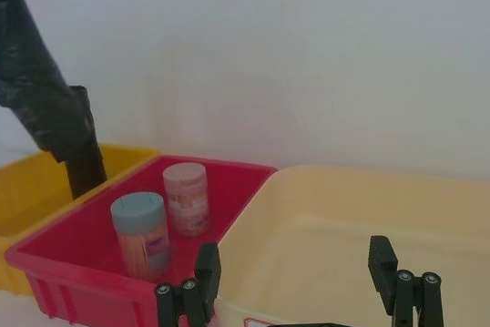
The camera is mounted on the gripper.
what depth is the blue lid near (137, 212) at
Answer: 0.335 m
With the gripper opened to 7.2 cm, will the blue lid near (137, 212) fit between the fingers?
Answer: Yes
